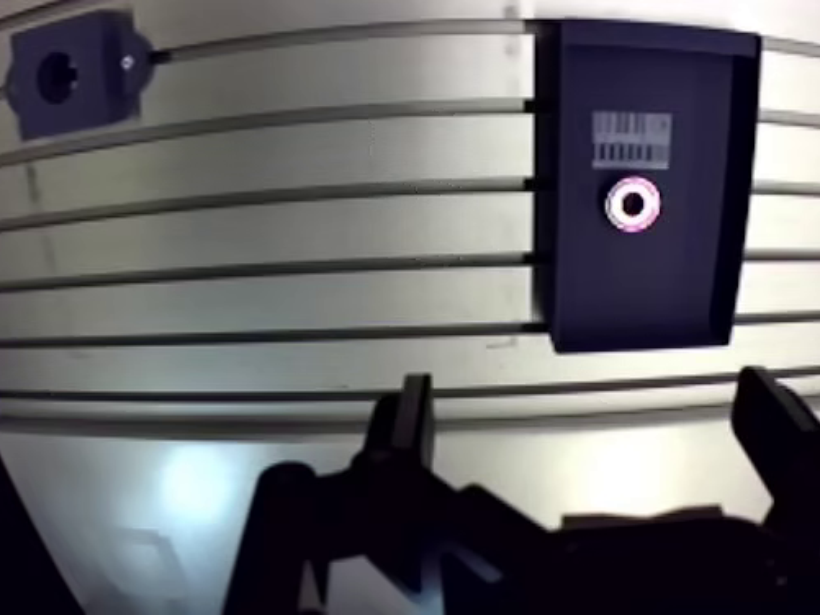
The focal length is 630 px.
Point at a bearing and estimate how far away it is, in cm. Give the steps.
Pixel: (635, 205)
Endpoints: (632, 177), (632, 231)
Apparent span = 231 − 177 = 54 px
Real span ≈ 3.4 cm
Distance from the camera = focal length × real span ÷ apparent span = 630 × 3.4 ÷ 54 = 39.7 cm
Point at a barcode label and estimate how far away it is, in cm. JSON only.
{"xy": [632, 136], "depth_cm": 37.1}
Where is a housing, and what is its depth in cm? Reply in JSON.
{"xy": [71, 74], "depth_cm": 33.2}
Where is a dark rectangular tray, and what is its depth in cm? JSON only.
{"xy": [580, 295], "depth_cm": 41.4}
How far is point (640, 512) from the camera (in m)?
0.499
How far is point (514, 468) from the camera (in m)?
0.472
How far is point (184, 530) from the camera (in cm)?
48.5
